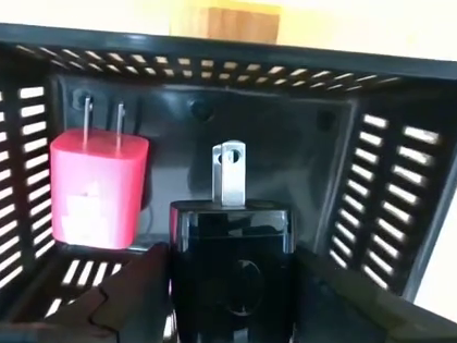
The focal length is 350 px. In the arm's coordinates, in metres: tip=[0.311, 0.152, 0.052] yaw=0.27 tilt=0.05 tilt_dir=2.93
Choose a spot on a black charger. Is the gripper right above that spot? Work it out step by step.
Black charger: at (230, 277)
Where the gripper would land: (229, 260)
Gap right in the image: about 0.000 m
Gap up in the image: about 0.006 m, ignoring height (the point only appears below the landing spot because of the viewpoint)
Image right, in the arm's axes = (cos(yaw), sin(yaw)) = (cos(0.27), sin(0.27)) = (0.964, 0.267)
Image up, in the arm's axes = (-sin(yaw), cos(yaw)) = (-0.267, 0.964)
Move = gap right * image right + gap up * image up = 0.000 * (0.964, 0.267) + 0.006 * (-0.267, 0.964) = (-0.002, 0.006) m
New position = tip + move = (0.311, 0.152) + (-0.002, 0.006) = (0.309, 0.158) m
Distance to move = sqrt((-0.002)^2 + 0.006^2) = 0.006 m
Lined up (within 0.02 m)? 0.006 < 0.02, so yes
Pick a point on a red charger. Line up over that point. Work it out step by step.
Red charger: at (97, 187)
Where the gripper would land: (229, 260)
Gap right in the image: about -0.047 m
Gap up in the image: about 0.016 m
Image right, in the arm's axes = (cos(yaw), sin(yaw)) = (cos(0.27), sin(0.27)) = (0.964, 0.267)
Image up, in the arm's axes = (-sin(yaw), cos(yaw)) = (-0.267, 0.964)
Move = gap right * image right + gap up * image up = -0.047 * (0.964, 0.267) + 0.016 * (-0.267, 0.964) = (-0.050, 0.003) m
New position = tip + move = (0.311, 0.152) + (-0.050, 0.003) = (0.261, 0.155) m
Distance to move = sqrt((-0.050)^2 + 0.003^2) = 0.050 m
Lined up before the move (within 0.02 m)? 0.050 >= 0.02, so no
